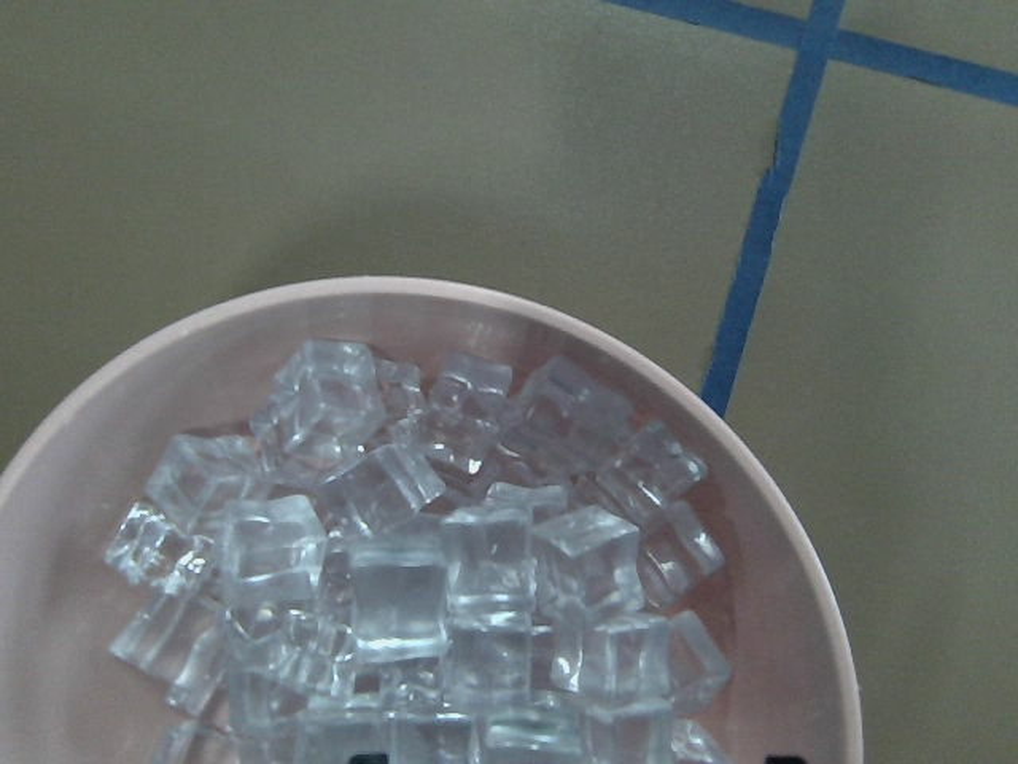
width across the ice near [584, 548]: 25 millimetres
